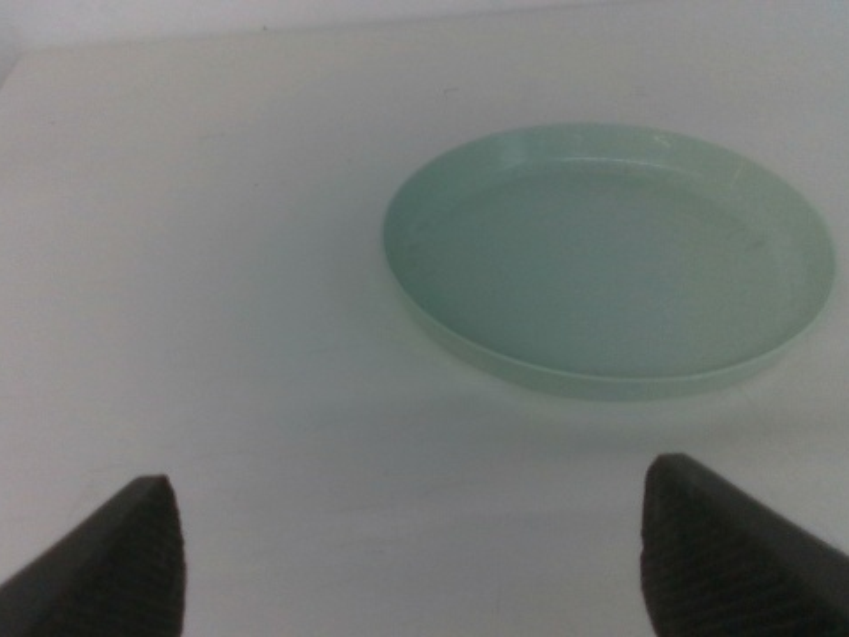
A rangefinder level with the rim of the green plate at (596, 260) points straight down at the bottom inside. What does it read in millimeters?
14
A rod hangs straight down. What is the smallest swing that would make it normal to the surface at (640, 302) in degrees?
0
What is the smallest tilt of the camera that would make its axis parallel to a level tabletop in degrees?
41
